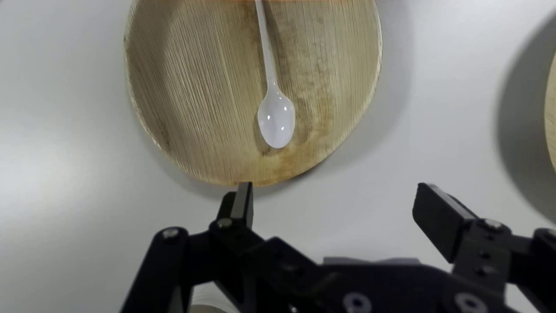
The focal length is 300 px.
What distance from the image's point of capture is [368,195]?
0.957ft

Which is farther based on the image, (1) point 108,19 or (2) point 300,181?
(1) point 108,19

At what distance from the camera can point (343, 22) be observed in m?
0.283

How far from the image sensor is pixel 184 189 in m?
0.320

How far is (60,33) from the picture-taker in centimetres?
33.5

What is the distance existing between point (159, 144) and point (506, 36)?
34.0 centimetres

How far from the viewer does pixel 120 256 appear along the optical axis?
0.334 metres

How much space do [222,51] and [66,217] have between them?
0.851ft

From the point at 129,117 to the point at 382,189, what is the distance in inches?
10.87

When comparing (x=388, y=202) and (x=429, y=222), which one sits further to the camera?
(x=388, y=202)

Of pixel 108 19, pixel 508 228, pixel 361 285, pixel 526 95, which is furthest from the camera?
pixel 108 19

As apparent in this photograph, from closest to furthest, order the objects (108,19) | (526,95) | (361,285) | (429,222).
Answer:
1. (361,285)
2. (429,222)
3. (526,95)
4. (108,19)

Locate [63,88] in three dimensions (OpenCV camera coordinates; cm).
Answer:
(-23.8, -7.7, 33.7)

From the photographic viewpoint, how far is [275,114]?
11.21 inches

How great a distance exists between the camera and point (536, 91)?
0.878 feet

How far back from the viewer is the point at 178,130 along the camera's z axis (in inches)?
12.22

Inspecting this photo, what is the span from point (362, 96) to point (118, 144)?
26.2cm

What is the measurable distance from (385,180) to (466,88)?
11.2 centimetres

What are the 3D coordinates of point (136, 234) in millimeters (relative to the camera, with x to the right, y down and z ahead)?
(-152, 87, 330)

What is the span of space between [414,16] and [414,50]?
3.2 centimetres

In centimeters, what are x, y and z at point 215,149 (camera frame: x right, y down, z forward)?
(-5.9, -0.7, 30.5)

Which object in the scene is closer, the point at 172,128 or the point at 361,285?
the point at 361,285

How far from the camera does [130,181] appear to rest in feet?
1.079
